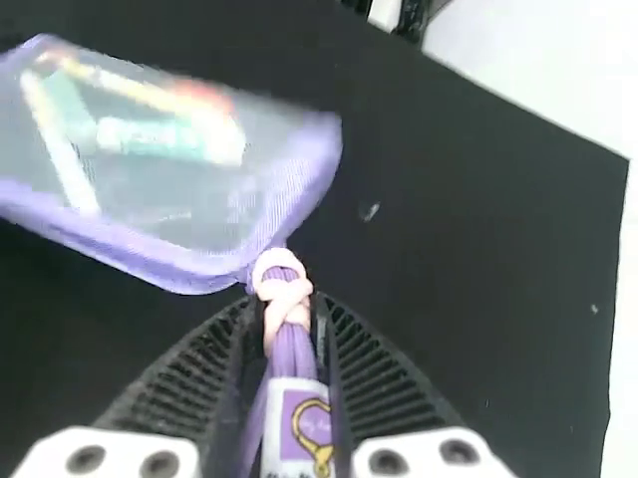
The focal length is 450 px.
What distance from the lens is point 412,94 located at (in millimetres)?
421

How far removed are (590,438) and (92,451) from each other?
485mm

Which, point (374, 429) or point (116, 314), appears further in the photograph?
point (116, 314)

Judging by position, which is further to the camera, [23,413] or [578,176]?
[578,176]

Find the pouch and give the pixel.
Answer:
(170,164)

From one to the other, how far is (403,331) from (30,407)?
269 mm

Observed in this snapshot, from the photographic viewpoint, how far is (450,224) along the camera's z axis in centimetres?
41.7

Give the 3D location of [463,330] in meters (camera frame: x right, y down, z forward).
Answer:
(0.135, 0.084, 0.405)

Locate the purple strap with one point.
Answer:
(284, 344)

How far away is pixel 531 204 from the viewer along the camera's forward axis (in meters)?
0.464

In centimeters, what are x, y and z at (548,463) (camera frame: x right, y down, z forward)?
(20.7, 20.0, 39.6)

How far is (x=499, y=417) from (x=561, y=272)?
0.553 ft

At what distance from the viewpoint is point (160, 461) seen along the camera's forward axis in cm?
7.3

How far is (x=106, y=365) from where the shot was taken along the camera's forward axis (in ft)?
0.940

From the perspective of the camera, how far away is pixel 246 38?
36.4cm

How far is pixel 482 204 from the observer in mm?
437

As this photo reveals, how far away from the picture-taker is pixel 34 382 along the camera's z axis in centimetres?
27.1

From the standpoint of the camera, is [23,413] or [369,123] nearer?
[23,413]

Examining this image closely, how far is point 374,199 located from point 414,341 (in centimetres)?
12.5
